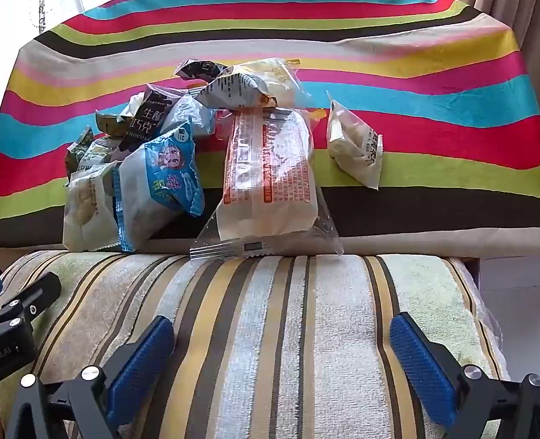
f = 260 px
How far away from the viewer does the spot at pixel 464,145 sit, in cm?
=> 23.5 cm
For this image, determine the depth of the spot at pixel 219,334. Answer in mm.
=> 103 mm
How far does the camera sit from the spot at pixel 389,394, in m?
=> 0.074 m
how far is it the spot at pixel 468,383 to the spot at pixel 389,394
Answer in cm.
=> 3.5 cm
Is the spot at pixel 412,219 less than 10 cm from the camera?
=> no
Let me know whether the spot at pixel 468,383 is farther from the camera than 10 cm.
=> no
